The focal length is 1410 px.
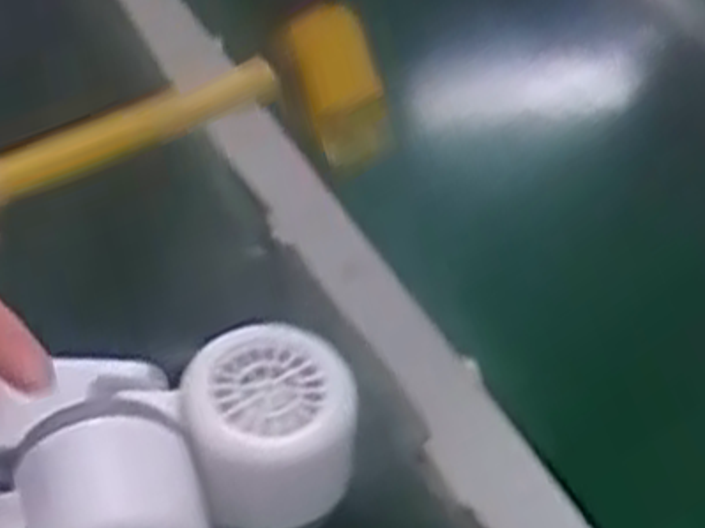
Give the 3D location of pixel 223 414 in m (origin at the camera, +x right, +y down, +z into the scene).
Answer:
(-0.040, 0.047, 0.441)

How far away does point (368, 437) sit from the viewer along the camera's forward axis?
1.644ft

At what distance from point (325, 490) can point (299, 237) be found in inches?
6.73

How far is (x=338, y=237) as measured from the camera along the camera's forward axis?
61.2cm

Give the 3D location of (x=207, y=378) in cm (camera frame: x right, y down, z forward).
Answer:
(-4.6, 3.7, 45.2)

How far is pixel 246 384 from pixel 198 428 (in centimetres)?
2.2

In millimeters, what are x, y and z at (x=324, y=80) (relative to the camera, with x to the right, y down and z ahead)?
(-9, -57, 438)

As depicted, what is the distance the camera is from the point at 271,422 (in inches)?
17.41

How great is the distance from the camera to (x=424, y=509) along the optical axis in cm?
47.6

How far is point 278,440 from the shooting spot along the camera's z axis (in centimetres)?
44.0

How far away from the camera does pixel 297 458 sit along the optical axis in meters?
0.44

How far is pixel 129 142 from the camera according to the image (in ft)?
1.43

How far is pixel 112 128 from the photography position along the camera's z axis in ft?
1.39

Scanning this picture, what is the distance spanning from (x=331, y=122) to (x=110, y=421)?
0.378 feet

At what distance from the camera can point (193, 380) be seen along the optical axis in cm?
45.5
